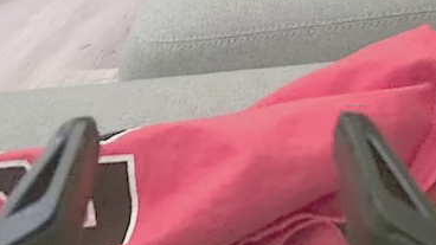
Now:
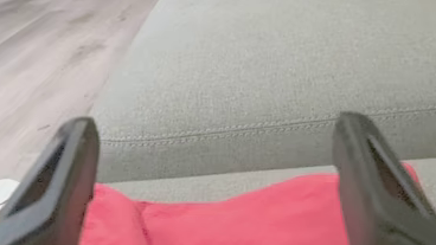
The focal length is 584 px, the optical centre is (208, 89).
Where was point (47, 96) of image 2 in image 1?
[87, 16]
